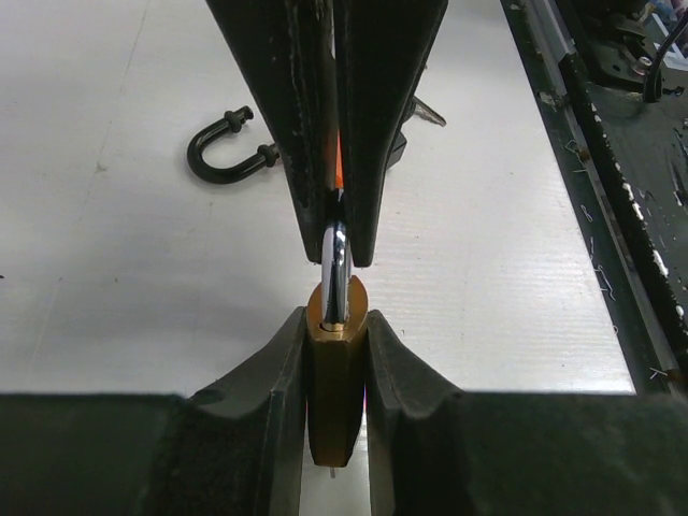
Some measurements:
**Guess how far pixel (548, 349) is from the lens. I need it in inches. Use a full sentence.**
The camera is separated from pixel (548, 349) by 7.2 in.

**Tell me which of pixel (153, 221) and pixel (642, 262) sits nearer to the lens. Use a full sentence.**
For pixel (153, 221) versus pixel (642, 262), closer to the camera is pixel (153, 221).

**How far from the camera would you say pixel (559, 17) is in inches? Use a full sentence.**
Judging by eye, pixel (559, 17) is 12.9 in from the camera.

